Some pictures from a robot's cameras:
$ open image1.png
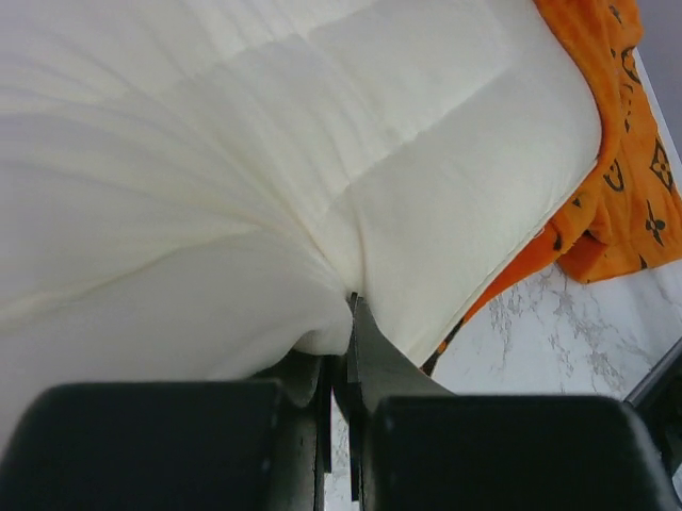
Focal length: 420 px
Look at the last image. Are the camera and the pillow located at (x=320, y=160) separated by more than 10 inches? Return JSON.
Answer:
{"answer": false}
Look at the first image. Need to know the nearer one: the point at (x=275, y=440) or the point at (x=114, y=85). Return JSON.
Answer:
{"answer": "point at (x=275, y=440)"}
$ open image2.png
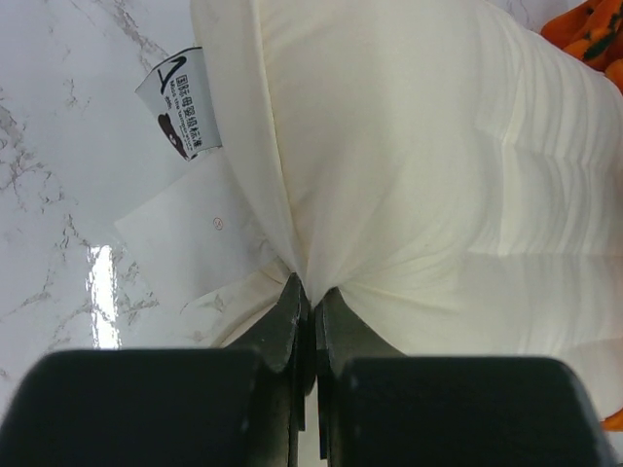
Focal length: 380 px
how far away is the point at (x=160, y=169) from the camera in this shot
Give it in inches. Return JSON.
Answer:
{"answer_in": 10.7}
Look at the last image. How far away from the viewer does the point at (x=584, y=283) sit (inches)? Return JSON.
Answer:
{"answer_in": 10.8}
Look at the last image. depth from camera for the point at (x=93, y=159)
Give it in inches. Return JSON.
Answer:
{"answer_in": 10.2}
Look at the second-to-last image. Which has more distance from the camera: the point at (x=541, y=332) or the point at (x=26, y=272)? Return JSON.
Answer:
{"answer": "point at (x=541, y=332)"}
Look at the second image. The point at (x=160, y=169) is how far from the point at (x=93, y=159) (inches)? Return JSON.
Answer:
{"answer_in": 1.7}
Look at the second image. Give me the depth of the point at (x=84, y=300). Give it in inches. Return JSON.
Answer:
{"answer_in": 10.2}
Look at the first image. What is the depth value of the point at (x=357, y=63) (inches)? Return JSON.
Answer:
{"answer_in": 7.1}
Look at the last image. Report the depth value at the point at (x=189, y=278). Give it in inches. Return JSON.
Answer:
{"answer_in": 11.0}
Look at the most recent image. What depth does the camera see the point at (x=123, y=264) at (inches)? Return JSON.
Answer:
{"answer_in": 10.5}
